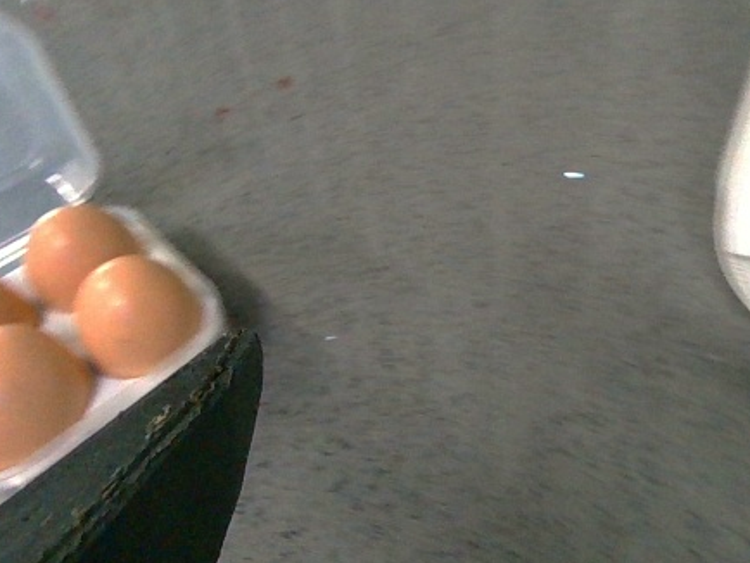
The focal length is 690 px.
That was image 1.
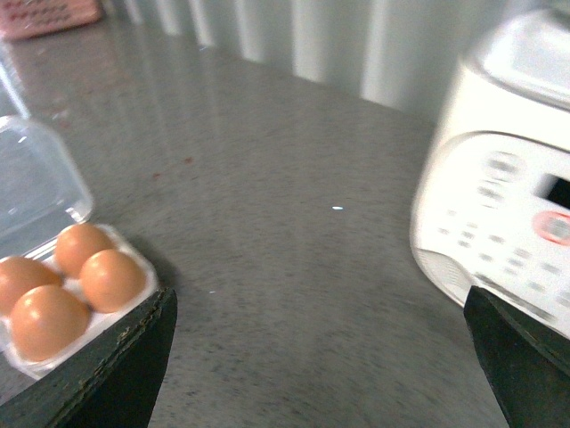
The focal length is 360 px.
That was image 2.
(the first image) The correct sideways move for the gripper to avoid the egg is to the right.
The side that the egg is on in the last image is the left.
